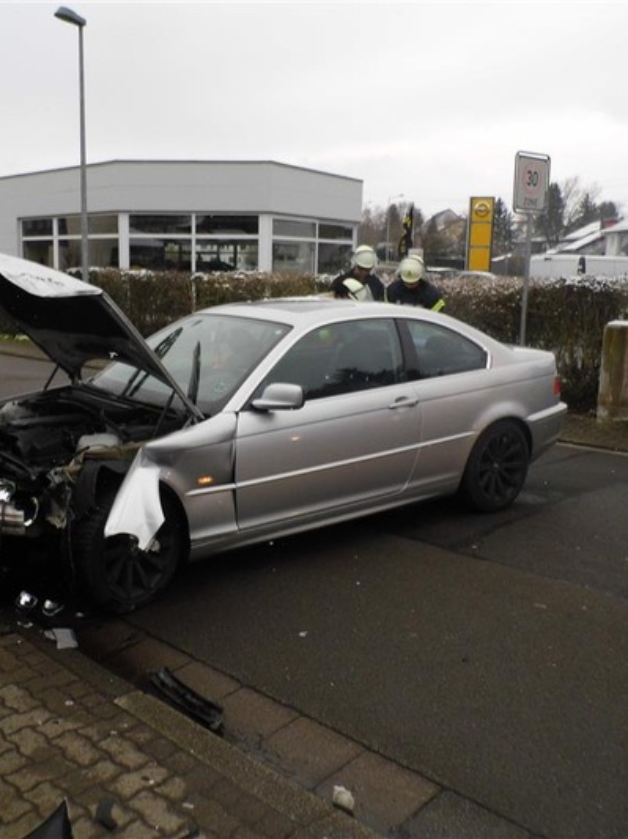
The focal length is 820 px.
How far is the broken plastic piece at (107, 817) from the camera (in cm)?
259.6
